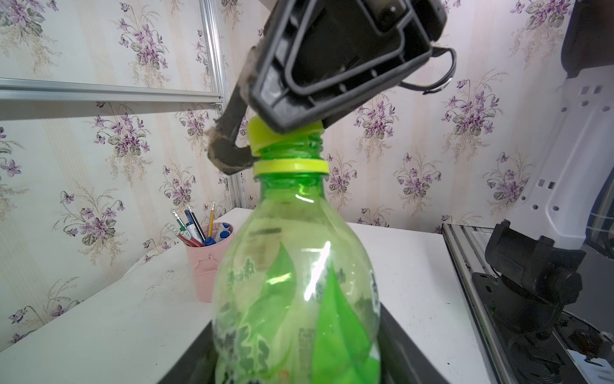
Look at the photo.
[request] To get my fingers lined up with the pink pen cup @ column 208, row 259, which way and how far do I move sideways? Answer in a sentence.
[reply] Taken left-right from the claw, the pink pen cup @ column 208, row 259 is located 17.1 cm left.
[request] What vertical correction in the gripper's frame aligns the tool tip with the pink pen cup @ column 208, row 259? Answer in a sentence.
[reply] The TCP, moving up or down in the tool frame to center on the pink pen cup @ column 208, row 259, needs to go 19.1 cm down.
